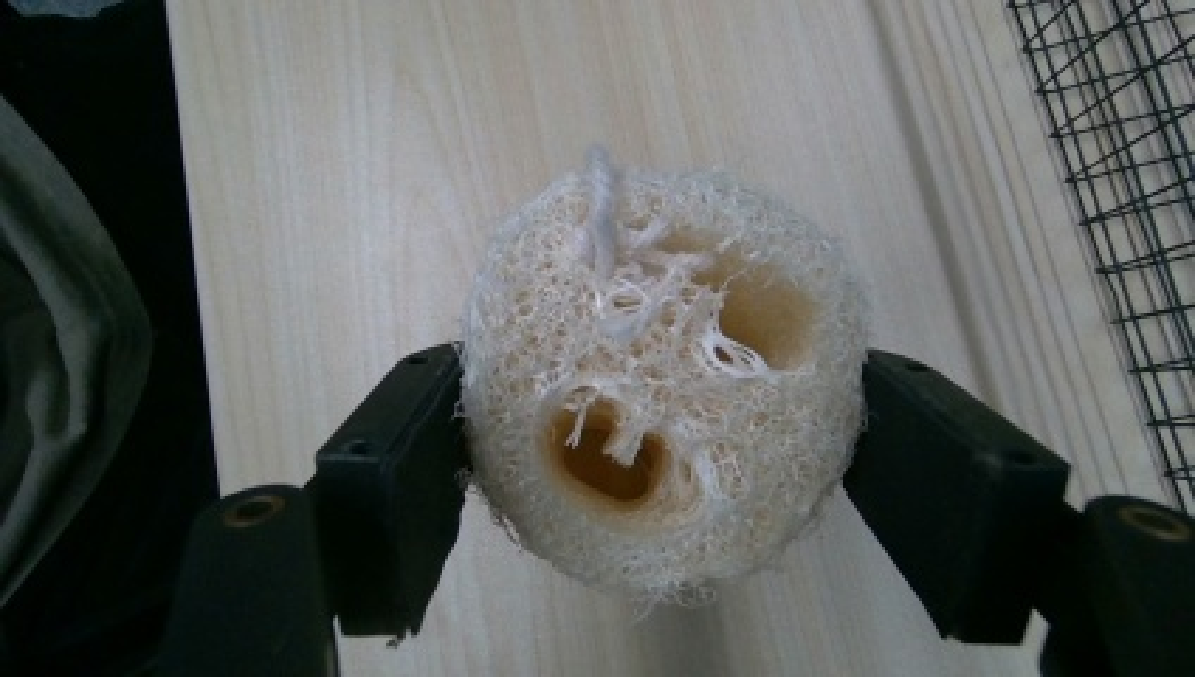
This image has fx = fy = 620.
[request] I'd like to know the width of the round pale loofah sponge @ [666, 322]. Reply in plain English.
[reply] The real-world width of the round pale loofah sponge @ [666, 322] is close to 5.0 centimeters.
